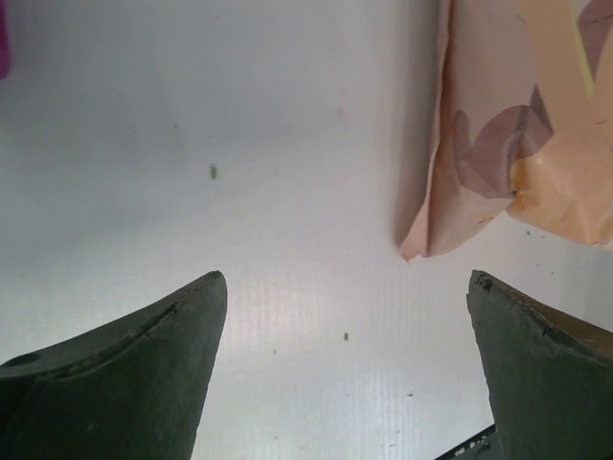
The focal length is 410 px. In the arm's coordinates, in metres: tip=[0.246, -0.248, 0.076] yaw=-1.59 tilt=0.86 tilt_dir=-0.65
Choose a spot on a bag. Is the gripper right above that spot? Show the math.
Bag: at (595, 122)
Where the gripper would land: (269, 243)
Error right in the image ≈ 0.155 m
Error up in the image ≈ 0.059 m
Image right, in the arm's axes = (cos(yaw), sin(yaw)) = (cos(-1.59), sin(-1.59)) = (-0.019, -1.000)
Image up, in the arm's axes = (-sin(yaw), cos(yaw)) = (1.000, -0.019)
Move = error right × image right + error up × image up = 0.155 × (-0.019, -1.000) + 0.059 × (1.000, -0.019) = (0.056, -0.156) m
New position = tip + move = (0.246, -0.248) + (0.056, -0.156) = (0.302, -0.404) m
Length of the move = √(0.056² + (-0.156)²) = 0.166 m
Lined up (within 0.02 m)? 0.166 ≥ 0.02, so no
